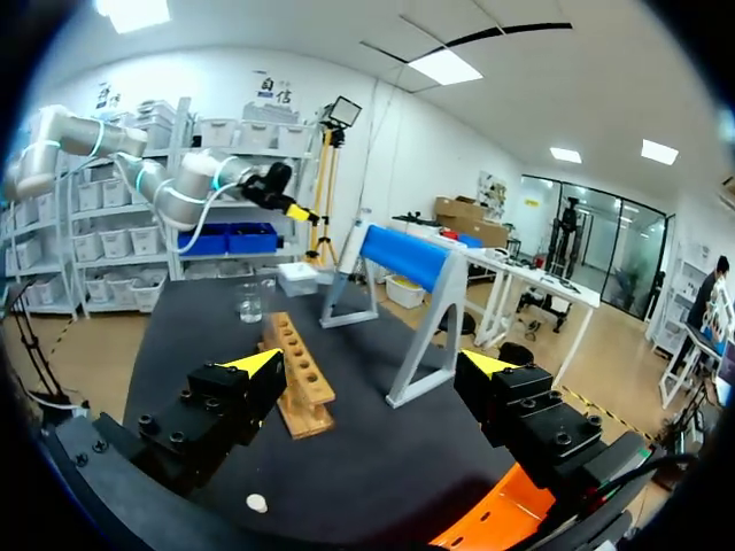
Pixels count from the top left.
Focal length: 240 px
The camera's distance to the rack seen at (x=296, y=372) comes out to 1.0 feet.
Of the two, point (x=270, y=442) and point (x=536, y=177), the farther is point (x=536, y=177).
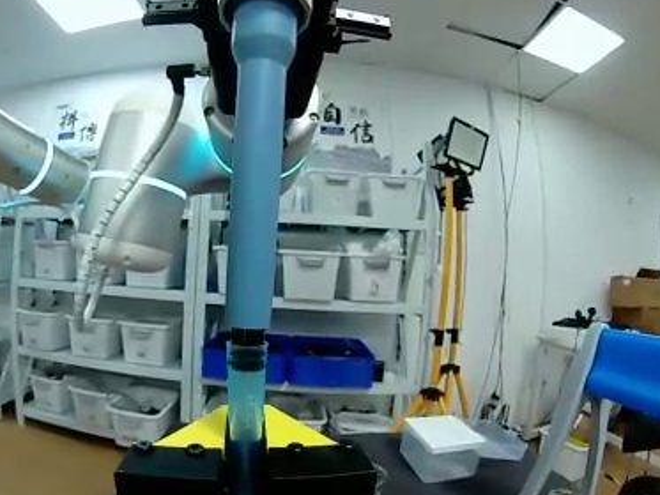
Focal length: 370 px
The camera's distance to point (x=55, y=22) comes out to 5.3 feet.
Of the two, point (x=510, y=492) and point (x=363, y=197), the farther is point (x=363, y=197).
